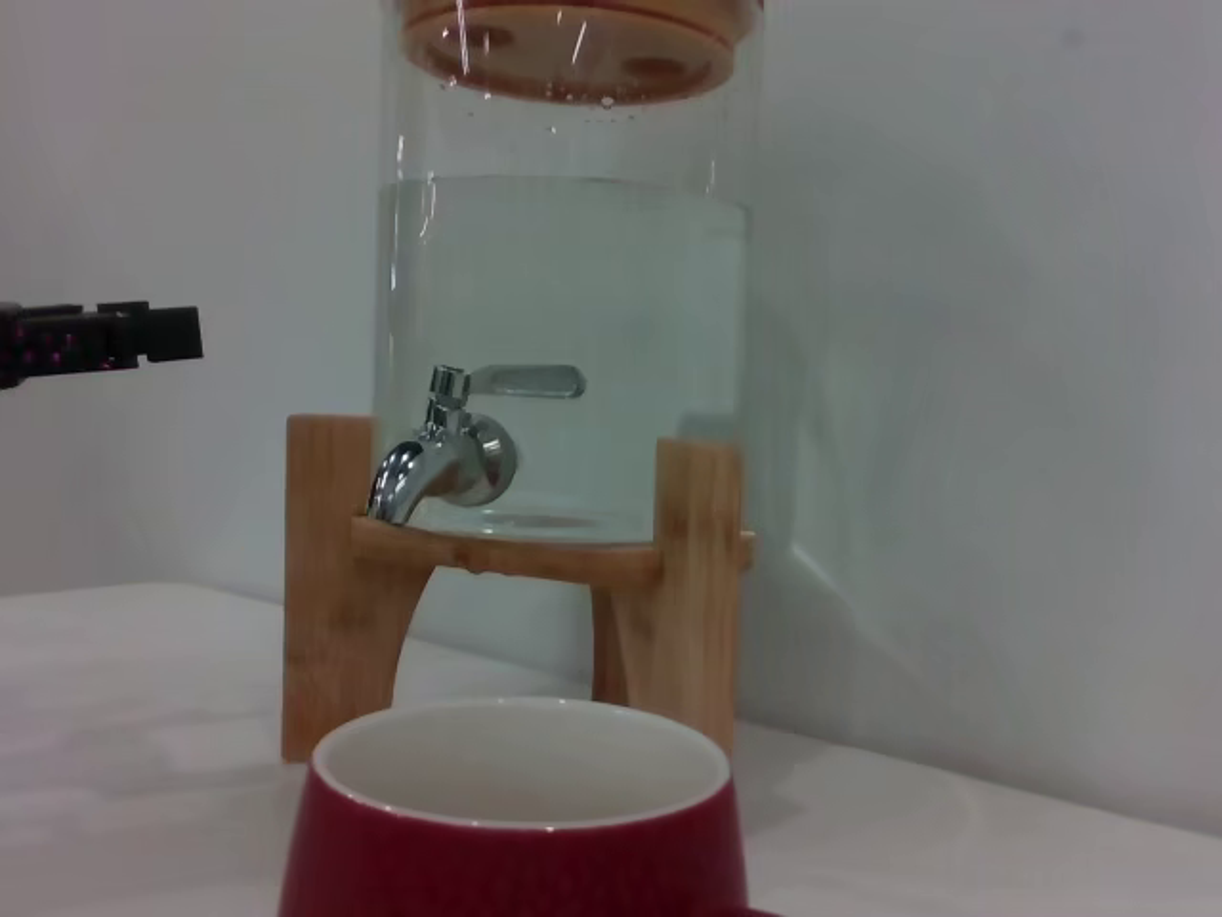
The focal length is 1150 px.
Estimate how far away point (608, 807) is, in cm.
24.3
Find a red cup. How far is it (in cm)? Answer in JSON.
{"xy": [531, 807], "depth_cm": 24.4}
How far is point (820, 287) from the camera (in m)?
0.544
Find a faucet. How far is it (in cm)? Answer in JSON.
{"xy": [461, 457], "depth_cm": 39.9}
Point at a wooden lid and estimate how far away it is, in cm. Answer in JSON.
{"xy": [579, 52], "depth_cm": 41.6}
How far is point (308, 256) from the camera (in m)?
0.772
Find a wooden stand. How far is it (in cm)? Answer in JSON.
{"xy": [358, 572], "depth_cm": 47.2}
